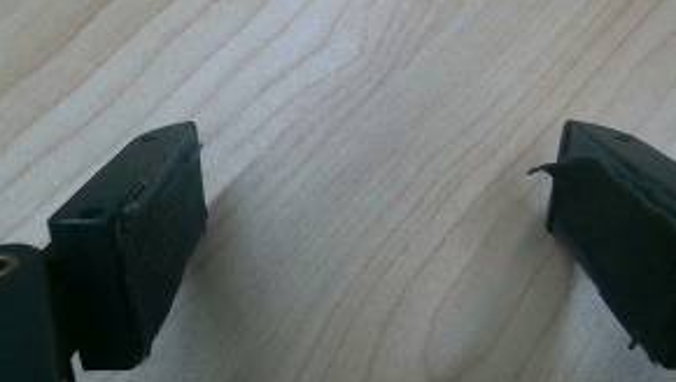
The z-distance from the camera to the spot at pixel (68, 133) is 0.123 metres.
The z-distance from the camera to the spot at pixel (227, 38) is 0.128 metres.
In camera coordinates, the spot at pixel (280, 168) has a depth of 0.125 metres.
